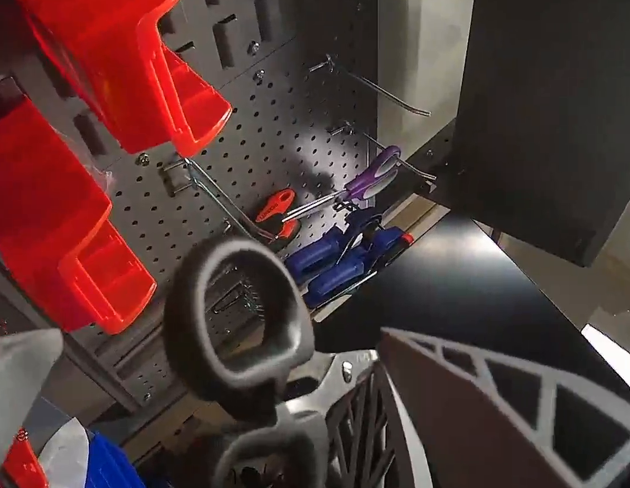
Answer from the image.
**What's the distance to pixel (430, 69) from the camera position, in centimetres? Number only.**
108.3

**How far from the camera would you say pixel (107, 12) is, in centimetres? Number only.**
25.8

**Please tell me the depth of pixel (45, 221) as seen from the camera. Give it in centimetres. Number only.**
33.1

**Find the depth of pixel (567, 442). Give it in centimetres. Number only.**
8.4

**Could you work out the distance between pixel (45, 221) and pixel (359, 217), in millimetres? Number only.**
571

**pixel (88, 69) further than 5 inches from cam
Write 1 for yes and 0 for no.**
1

